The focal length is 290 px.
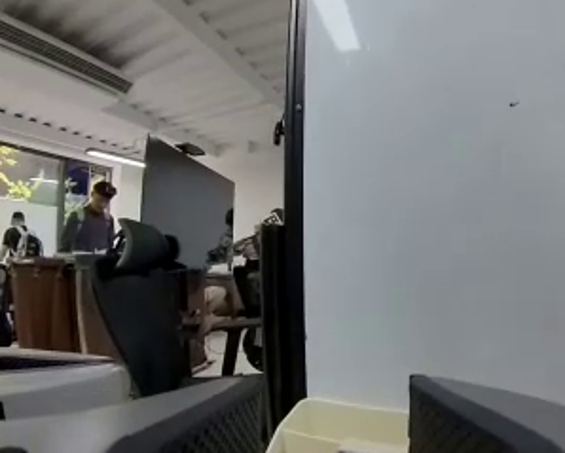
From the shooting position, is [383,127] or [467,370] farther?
[383,127]

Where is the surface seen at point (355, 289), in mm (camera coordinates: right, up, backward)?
(63, -55, -241)

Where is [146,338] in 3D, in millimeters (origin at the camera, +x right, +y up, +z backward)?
(-441, -353, -869)

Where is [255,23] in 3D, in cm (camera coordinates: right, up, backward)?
(-40.4, 241.0, -304.0)

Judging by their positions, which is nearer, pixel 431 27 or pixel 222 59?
pixel 431 27

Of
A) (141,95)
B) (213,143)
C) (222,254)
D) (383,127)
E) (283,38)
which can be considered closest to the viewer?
(383,127)

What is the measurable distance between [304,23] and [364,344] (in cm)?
35.1

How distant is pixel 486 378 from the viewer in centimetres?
18.0

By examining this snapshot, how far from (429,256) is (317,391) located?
0.536 ft

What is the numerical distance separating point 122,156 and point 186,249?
4.94 metres

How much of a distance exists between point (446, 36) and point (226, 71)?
14.326ft

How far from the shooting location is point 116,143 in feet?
18.89

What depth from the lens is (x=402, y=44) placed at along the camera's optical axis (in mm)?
239

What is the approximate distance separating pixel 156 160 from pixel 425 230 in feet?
5.79

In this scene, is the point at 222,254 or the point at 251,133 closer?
the point at 222,254

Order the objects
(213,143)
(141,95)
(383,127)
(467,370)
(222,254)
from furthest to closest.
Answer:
(213,143) > (141,95) > (222,254) > (383,127) > (467,370)

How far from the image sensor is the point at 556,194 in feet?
0.55

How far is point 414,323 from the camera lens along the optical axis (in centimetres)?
21.5

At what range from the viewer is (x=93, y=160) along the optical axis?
565.6 centimetres

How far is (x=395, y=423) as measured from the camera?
0.661 ft

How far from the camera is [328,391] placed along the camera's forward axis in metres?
0.24

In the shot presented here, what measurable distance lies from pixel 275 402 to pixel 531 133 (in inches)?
13.61

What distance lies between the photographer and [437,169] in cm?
21.7
